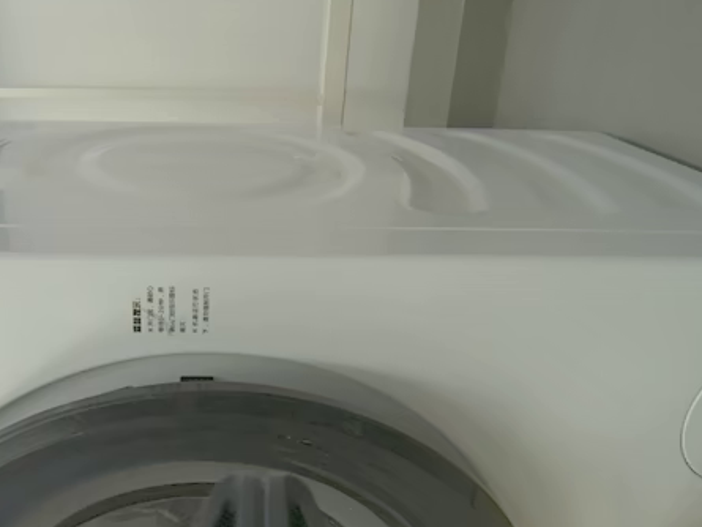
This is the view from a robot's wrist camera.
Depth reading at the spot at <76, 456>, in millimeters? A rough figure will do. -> approximately 409 mm
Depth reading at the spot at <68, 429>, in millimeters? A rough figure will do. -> approximately 406 mm
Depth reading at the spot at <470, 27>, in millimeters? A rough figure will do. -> approximately 996 mm
